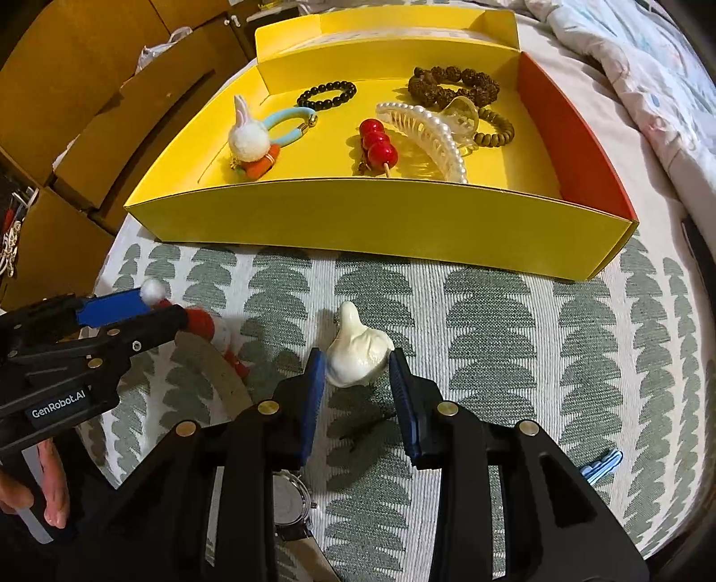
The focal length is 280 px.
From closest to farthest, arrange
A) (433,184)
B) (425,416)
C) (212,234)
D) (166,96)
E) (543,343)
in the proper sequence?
(425,416) < (433,184) < (543,343) < (212,234) < (166,96)

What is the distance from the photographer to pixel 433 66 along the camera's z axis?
0.719ft

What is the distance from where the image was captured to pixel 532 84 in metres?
0.166

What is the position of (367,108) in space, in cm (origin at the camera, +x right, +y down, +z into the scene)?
(1.3, -16.8, 22.2)

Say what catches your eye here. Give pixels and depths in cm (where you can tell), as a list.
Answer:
- cream duck-shaped clip (358,353): 11.8 cm
- blue clip (602,465)
- hat (201,320): 14.5 cm
- wristwatch (291,506): 11.6 cm
- open yellow box (380,224): 12.7 cm

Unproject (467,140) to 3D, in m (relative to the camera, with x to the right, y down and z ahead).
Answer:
(0.072, -0.093, 0.147)

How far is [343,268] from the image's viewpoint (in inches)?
6.56

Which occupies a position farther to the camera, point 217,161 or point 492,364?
point 217,161

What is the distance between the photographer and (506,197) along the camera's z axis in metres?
0.090

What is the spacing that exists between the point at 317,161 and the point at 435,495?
232mm

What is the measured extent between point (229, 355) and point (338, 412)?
7.9cm

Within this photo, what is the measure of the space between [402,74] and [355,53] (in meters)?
0.061

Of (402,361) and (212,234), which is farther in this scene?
(212,234)

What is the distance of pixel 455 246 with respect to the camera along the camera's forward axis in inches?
5.01

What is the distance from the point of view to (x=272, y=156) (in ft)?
0.639

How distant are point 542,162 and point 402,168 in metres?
0.111

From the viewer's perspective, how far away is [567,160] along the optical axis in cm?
13.0

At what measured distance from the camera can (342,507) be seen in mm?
117
